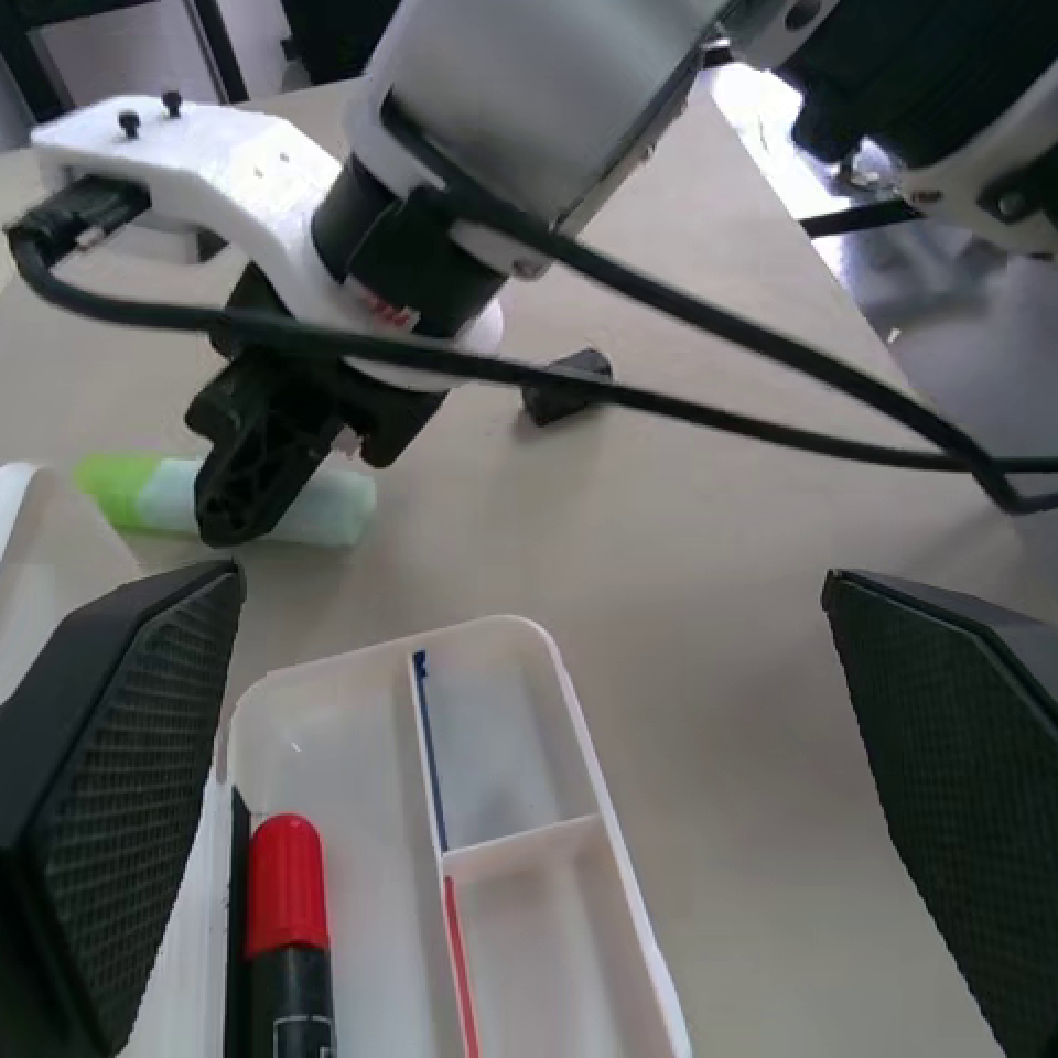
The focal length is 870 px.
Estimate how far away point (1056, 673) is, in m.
0.069
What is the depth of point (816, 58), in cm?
17.8
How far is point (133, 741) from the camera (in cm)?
7.0
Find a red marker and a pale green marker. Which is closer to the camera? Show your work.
Red marker: at (289, 964), depth ≈ 17.8 cm
Pale green marker: at (142, 494), depth ≈ 28.9 cm
Compare the depths: 17.8 < 28.9
Answer: red marker
